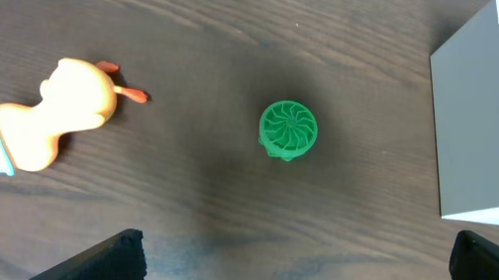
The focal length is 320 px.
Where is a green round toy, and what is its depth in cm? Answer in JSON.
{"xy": [287, 120], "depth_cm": 28.3}
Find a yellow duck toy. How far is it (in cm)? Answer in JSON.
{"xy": [19, 130], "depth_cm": 22.5}
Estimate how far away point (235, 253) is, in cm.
26.3
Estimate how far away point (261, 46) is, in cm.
33.4
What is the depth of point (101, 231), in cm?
24.9
